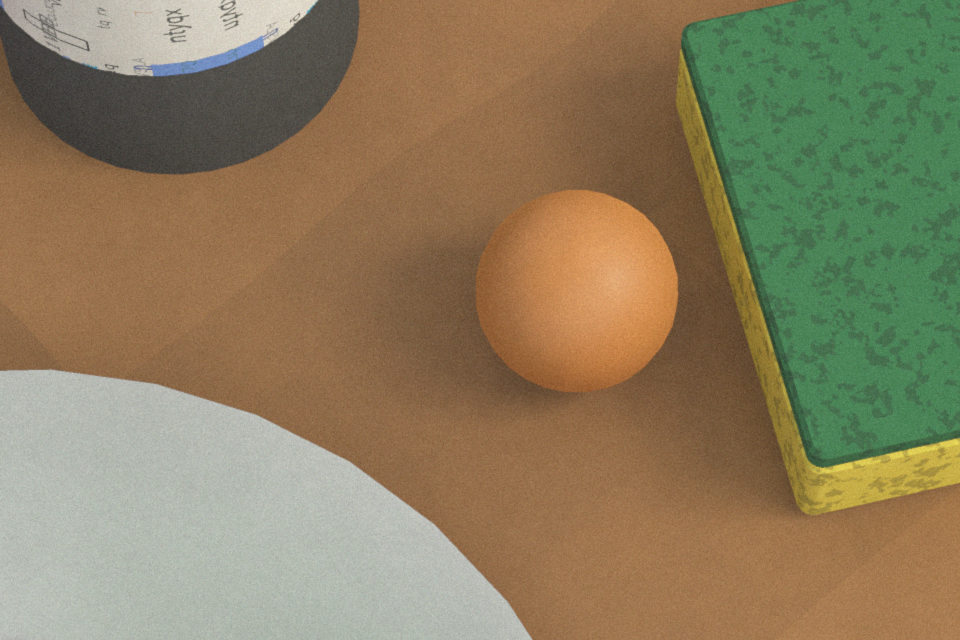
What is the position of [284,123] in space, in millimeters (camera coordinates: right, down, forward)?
(-40, -41, 667)

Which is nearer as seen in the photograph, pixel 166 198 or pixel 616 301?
pixel 616 301

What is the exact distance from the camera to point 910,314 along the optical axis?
24.44 inches

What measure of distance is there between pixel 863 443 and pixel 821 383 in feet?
0.05

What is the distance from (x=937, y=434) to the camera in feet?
2.00

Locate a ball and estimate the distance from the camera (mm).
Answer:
(576,291), 615 mm

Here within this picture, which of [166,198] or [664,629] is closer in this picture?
[664,629]

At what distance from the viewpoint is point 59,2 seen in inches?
24.29

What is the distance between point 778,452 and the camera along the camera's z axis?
2.102 feet

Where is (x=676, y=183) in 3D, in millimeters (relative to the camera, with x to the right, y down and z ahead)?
(41, -28, 668)

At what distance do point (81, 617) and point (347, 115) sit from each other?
0.408 feet

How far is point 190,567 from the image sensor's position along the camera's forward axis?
0.62 meters

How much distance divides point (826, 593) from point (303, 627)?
0.334ft

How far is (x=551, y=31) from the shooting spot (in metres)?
0.69

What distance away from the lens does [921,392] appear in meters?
0.61

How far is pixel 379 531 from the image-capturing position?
2.028ft

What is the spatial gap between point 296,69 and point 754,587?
139 mm
